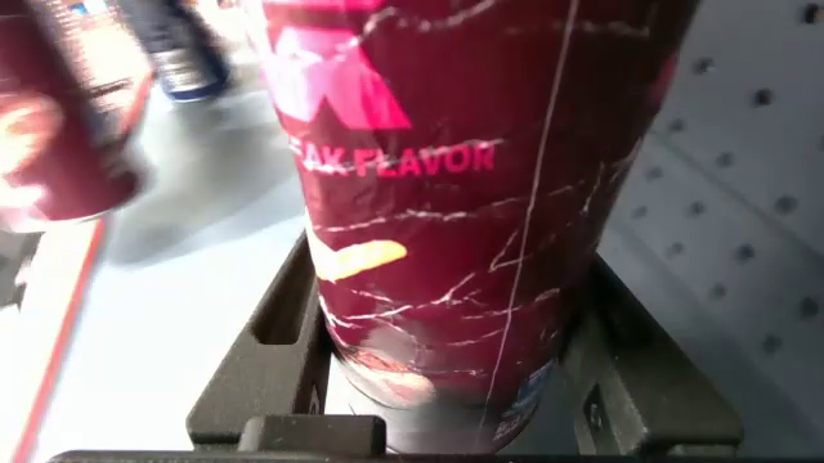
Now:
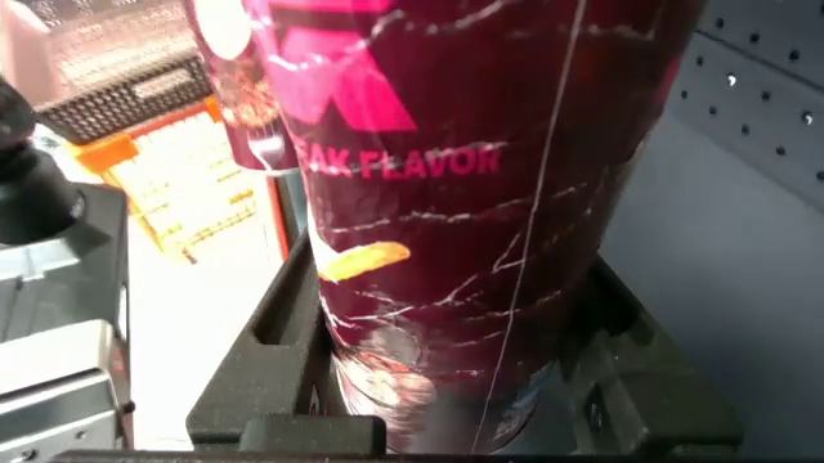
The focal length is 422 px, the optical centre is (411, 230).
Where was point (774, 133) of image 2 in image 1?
[639, 194]
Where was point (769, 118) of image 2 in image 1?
[634, 176]
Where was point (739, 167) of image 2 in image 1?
[611, 231]
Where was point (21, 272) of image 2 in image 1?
out of view
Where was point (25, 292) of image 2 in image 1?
out of view
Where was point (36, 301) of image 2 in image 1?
out of view
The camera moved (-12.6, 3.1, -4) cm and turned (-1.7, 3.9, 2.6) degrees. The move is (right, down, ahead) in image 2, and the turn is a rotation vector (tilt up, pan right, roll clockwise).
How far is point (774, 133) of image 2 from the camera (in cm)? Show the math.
In image 1: (639, 194)
Lens distortion: small
Corrected for the turn = (639, 194) rotated by (1.7, -3.9, -2.6) degrees = (602, 173)
Disparity in x = 602 - 774 = -172 px
Pixels from centre = 602 - 411 = 191 px
Depth = (focal length × move right - pixels from centre × move ahead) / disparity = (422 × (-12.6) - 191 × (-4)) / (-172) = (-5317.2 - (-764)) / (-172) = -4553.2 / (-172) = 26.5 cm
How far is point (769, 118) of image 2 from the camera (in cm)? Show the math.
In image 1: (634, 176)
Lens distortion: small
Corrected for the turn = (634, 176) rotated by (1.7, -3.9, -2.6) degrees = (597, 156)
Disparity in x = 597 - 769 = -172 px
Pixels from centre = 597 - 411 = 186 px
Depth = (focal length × move right - pixels from centre × move ahead) / disparity = (422 × (-12.6) - 186 × (-4)) / (-172) = (-5317.2 - (-744)) / (-172) = -4573.2 / (-172) = 26.6 cm
